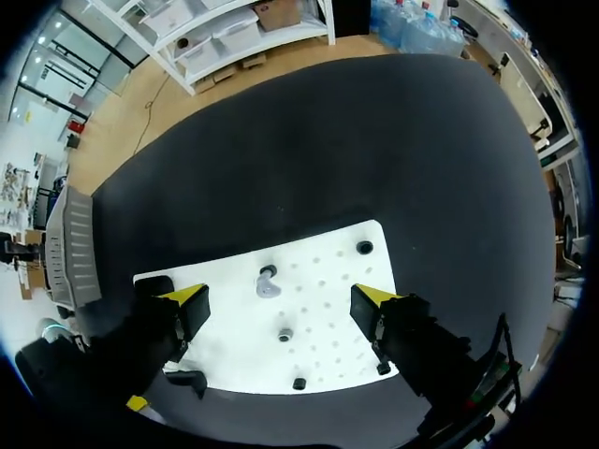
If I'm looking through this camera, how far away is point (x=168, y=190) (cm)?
21
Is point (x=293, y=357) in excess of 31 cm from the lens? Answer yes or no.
no
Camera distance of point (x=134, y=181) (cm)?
23
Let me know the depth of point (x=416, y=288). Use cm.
14
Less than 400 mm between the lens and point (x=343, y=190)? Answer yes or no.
yes
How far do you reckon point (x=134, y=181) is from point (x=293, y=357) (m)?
0.31
